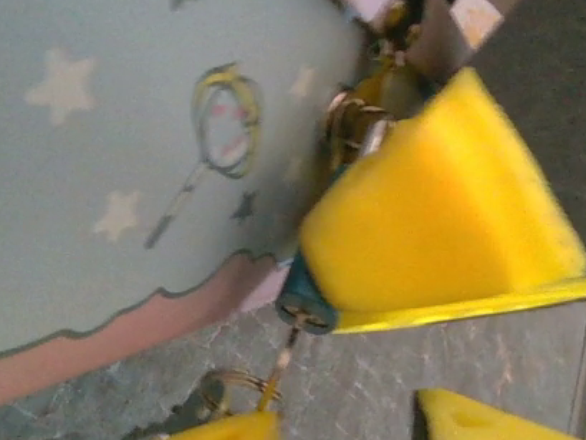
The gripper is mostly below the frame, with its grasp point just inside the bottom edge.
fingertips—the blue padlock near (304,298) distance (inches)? 1.0
